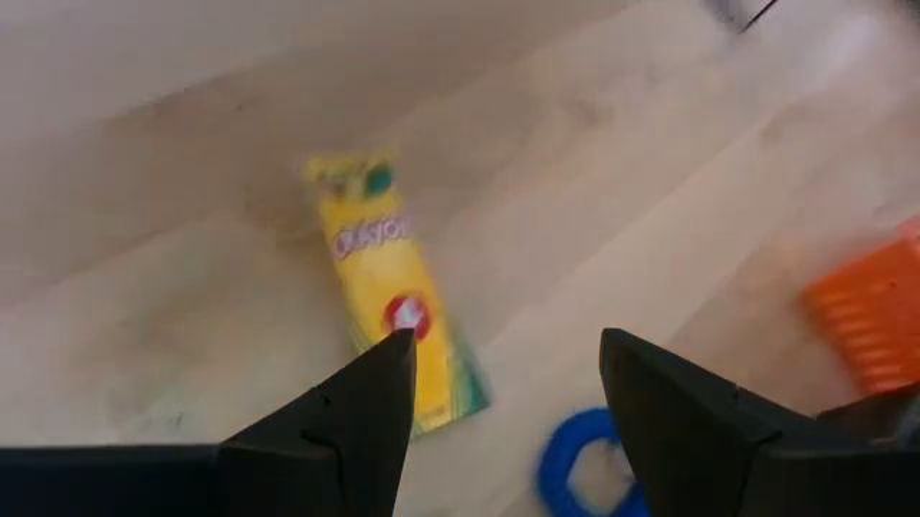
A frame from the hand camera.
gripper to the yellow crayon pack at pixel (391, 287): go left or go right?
Left
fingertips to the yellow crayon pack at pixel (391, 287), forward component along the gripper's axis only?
0.034 m
